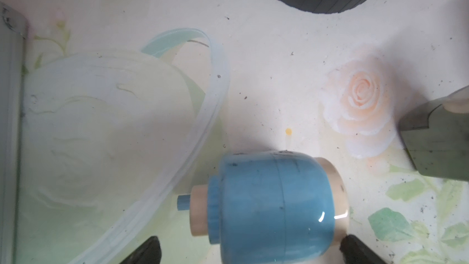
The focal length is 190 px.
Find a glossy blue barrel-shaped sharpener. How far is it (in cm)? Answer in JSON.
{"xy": [270, 209], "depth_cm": 8.6}
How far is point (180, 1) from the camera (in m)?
0.165
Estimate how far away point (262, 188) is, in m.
0.087
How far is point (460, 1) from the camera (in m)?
0.212
